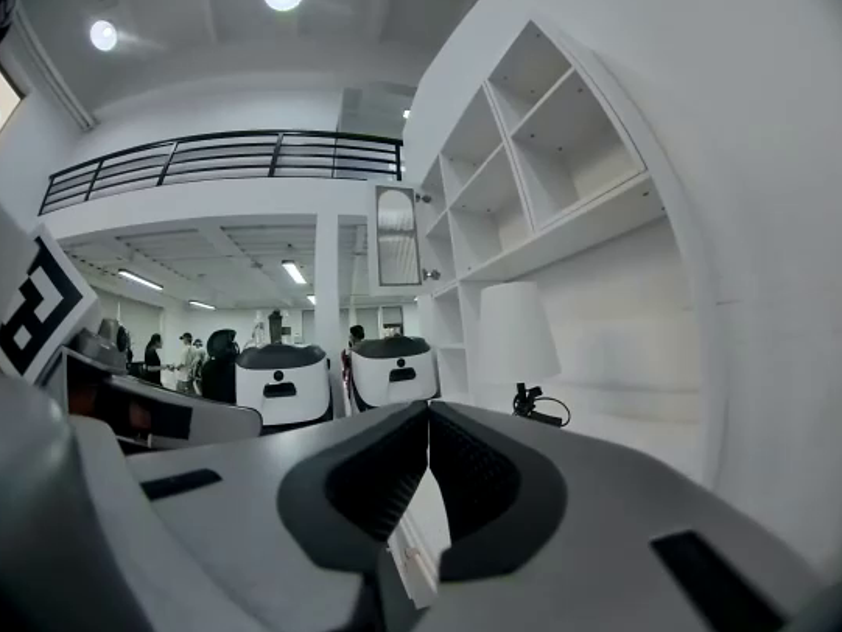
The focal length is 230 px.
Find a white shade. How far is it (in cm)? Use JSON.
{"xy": [515, 338], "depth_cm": 39.0}
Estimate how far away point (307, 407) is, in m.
1.130
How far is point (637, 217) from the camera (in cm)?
41.7
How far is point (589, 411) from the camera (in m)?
0.618
